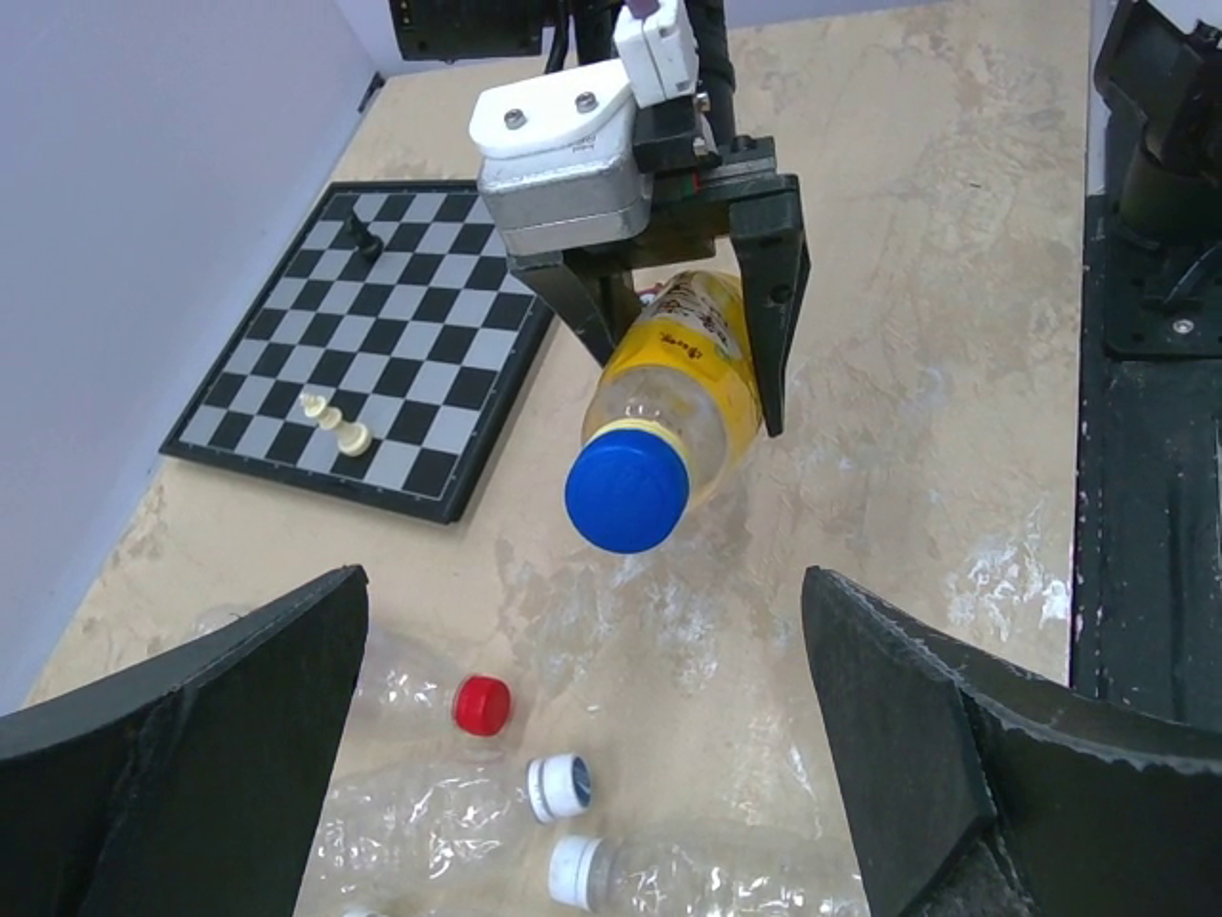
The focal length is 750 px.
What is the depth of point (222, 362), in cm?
66.1
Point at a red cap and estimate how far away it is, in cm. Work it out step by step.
Pixel: (482, 702)
Opposite edges: (475, 734), (490, 677)
Span in pixels = sqrt((490 - 475)^2 + (734 - 677)^2) = 59 px
Real span: about 3.1 cm
Distance = focal length * real span / span in pixels = 750 * 3.1 / 59 = 39.4 cm
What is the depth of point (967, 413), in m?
0.441
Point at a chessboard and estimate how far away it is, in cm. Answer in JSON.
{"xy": [417, 339], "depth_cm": 59.2}
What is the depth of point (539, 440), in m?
0.532
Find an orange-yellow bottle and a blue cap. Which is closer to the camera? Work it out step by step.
Orange-yellow bottle: pixel (673, 419), depth: about 21.3 cm
Blue cap: pixel (625, 491), depth: about 19.0 cm
Depths: 19.0 < 21.3
Answer: blue cap
